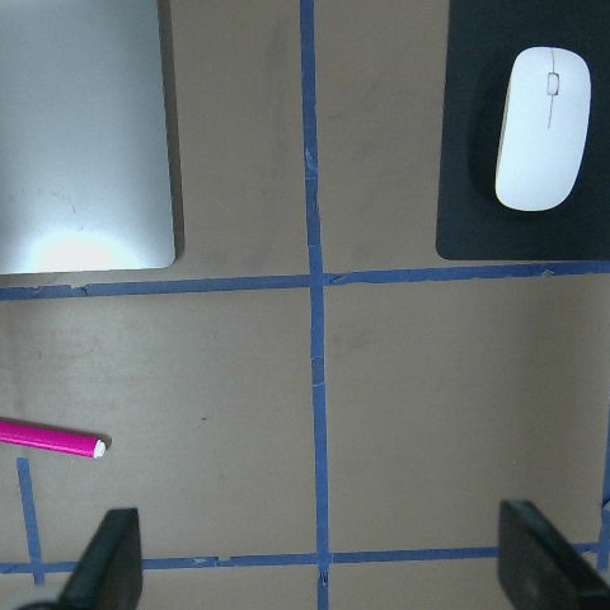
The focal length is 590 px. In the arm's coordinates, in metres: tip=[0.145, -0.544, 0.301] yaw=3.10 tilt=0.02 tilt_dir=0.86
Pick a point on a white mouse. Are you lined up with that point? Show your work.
White mouse: at (544, 126)
Spot straight below the gripper: (293, 328)
Gap right in the image ≈ 0.178 m
Gap up in the image ≈ 0.145 m
Image right, in the arm's axes = (cos(yaw), sin(yaw)) = (cos(3.10), sin(3.10)) = (-0.999, 0.042)
Image up, in the arm's axes = (-sin(yaw), cos(yaw)) = (-0.042, -0.999)
Move = gap right × image right + gap up × image up = 0.178 × (-0.999, 0.042) + 0.145 × (-0.042, -0.999) = (-0.184, -0.137) m
Target = tip + move = (0.145, -0.544) + (-0.184, -0.137) = (-0.039, -0.681) m
Distance to move = √((-0.184)² + (-0.137)²) = 0.229 m
Lined up (within 0.02 m)? 0.229 ≥ 0.02, so no
